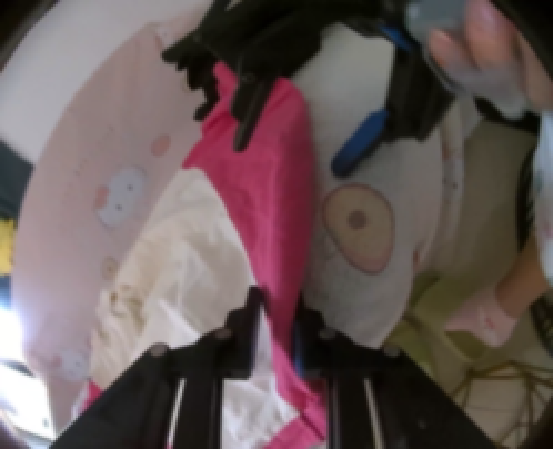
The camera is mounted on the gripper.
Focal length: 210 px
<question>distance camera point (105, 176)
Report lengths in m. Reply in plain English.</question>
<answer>The image puts point (105, 176) at a depth of 0.434 m.</answer>
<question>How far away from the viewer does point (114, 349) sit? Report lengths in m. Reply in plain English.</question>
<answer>The distance between the lens and point (114, 349) is 0.237 m.</answer>
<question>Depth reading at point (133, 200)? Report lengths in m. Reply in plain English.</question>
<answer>In this image, the depth of point (133, 200) is roughly 0.479 m.</answer>
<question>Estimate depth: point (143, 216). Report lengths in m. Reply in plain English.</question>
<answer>Point (143, 216) lies at roughly 0.478 m from the camera.</answer>
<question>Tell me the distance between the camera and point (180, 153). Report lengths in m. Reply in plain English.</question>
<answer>From the viewpoint of this photo, point (180, 153) is 0.491 m away.</answer>
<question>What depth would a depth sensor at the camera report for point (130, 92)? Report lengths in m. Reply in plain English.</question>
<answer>Judging by eye, point (130, 92) is 0.396 m from the camera.</answer>
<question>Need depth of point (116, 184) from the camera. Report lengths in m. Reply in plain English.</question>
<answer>The depth of point (116, 184) is 0.456 m.</answer>
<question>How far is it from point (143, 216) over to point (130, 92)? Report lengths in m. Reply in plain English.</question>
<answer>Point (130, 92) lies at a distance from point (143, 216) of about 0.372 m.</answer>
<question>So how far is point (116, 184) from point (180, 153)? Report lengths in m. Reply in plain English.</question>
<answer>The segment joining point (116, 184) and point (180, 153) has a length of 0.206 m.</answer>
